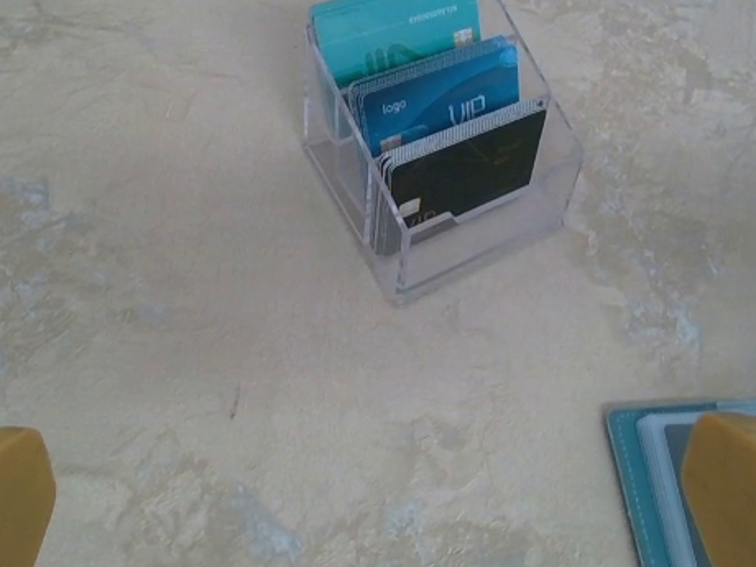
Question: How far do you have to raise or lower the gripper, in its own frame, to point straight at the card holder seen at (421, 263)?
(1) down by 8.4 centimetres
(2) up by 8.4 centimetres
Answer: 1

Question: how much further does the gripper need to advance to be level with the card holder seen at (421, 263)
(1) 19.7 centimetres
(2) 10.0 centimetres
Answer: 1

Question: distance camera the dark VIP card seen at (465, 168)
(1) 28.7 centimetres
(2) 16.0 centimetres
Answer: 1

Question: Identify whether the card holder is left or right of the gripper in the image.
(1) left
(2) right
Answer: 2

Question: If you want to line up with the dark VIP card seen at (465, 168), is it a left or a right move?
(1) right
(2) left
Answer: 1

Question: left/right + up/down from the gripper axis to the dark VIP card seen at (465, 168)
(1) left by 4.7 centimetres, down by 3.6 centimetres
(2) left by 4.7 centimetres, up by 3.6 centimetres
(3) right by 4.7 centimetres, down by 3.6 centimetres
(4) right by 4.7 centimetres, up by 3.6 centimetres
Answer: 3

